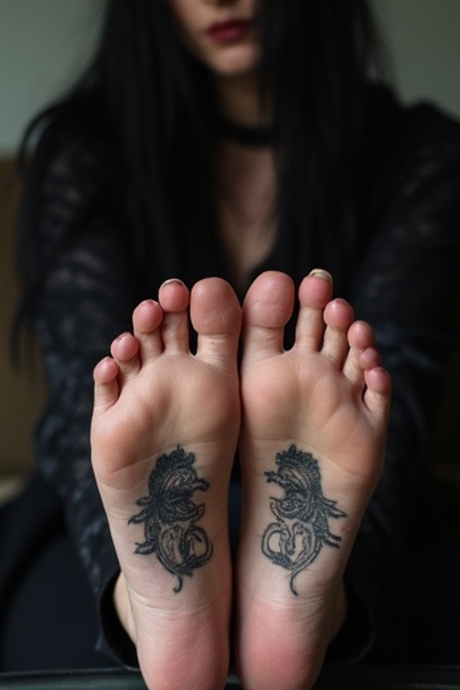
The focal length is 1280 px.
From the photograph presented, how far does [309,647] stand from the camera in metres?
0.76

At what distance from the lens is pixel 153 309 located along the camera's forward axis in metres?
0.75

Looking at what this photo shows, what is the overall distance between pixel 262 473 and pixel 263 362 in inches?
2.8

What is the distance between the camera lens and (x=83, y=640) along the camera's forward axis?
38.1 inches

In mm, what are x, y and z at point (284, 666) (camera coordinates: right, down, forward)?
(31, 184, 741)

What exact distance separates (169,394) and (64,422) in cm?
32

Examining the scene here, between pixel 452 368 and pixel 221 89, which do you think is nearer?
pixel 221 89

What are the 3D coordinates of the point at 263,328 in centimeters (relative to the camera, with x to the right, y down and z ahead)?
(2, -1, 77)

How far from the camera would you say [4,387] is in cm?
168

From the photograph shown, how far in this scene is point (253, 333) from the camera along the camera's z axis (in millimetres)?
778

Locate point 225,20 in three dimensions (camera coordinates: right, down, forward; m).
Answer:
(0.00, -0.31, 1.23)

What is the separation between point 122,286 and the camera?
1159 millimetres

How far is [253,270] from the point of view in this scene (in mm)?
1260

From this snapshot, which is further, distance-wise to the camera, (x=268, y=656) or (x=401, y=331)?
(x=401, y=331)

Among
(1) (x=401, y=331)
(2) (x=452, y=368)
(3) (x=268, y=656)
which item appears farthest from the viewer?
(2) (x=452, y=368)

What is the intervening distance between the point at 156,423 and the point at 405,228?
0.53 meters

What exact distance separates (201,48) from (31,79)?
29.6 inches

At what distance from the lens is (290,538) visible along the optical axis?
773 millimetres

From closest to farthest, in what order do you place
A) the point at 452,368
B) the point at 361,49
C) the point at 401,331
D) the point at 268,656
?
1. the point at 268,656
2. the point at 401,331
3. the point at 361,49
4. the point at 452,368

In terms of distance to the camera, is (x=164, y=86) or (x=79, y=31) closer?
(x=164, y=86)

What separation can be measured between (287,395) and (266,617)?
0.44ft

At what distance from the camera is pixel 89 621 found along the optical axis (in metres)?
0.98

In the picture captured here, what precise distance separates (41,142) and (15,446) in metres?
0.52
